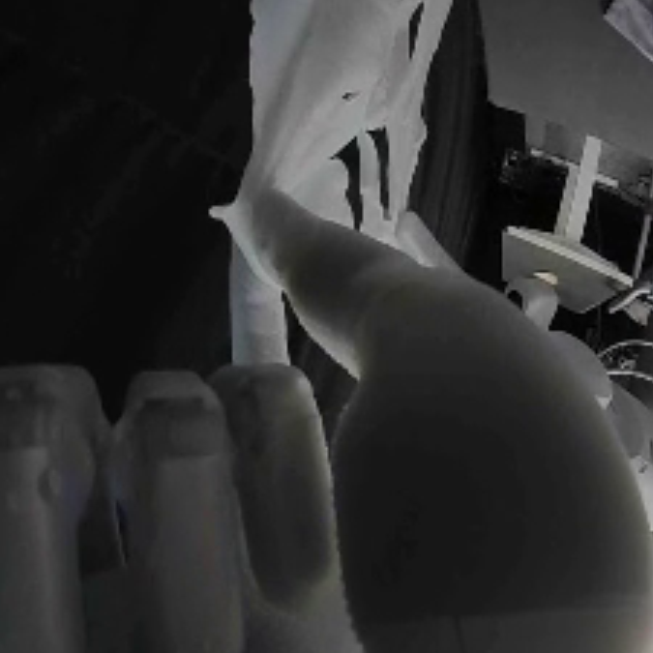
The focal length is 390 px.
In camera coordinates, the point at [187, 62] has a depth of 44.4 centimeters.
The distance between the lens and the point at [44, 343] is 39.4 centimeters.
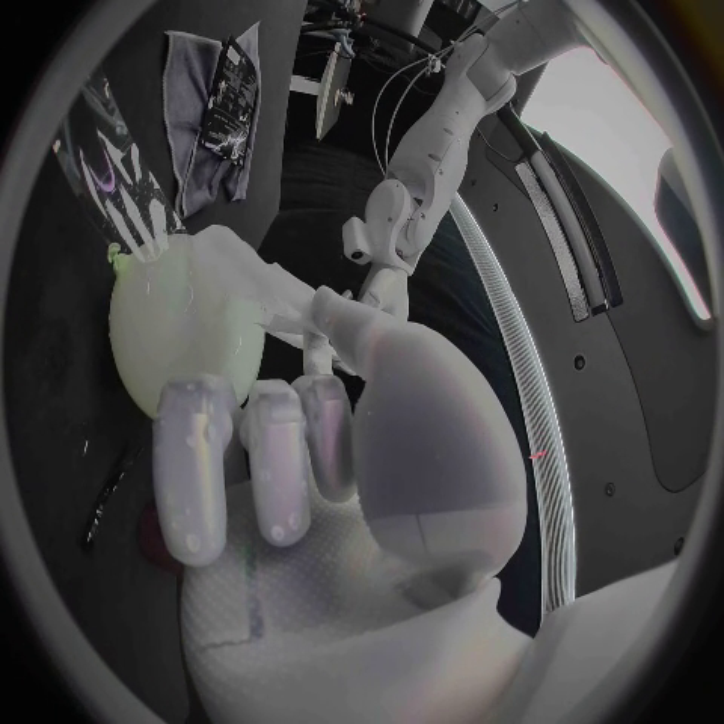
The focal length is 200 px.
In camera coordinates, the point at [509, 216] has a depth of 137.6 centimeters.
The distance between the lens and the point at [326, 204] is 125.6 centimeters.
